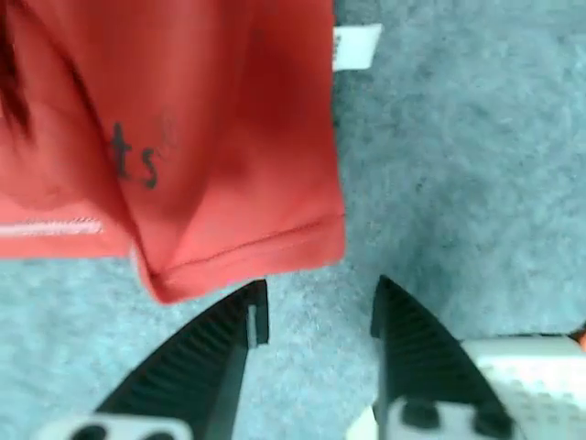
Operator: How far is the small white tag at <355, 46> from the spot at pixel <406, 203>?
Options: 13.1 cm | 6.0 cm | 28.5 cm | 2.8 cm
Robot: 6.0 cm
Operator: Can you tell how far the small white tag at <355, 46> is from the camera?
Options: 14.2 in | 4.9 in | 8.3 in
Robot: 4.9 in
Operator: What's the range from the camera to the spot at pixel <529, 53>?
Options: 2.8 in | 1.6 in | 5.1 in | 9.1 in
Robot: 5.1 in
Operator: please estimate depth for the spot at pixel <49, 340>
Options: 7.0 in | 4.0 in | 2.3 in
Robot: 7.0 in
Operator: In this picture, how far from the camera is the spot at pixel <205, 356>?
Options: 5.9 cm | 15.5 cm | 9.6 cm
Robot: 9.6 cm
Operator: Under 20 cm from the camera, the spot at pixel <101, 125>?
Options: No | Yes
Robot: Yes
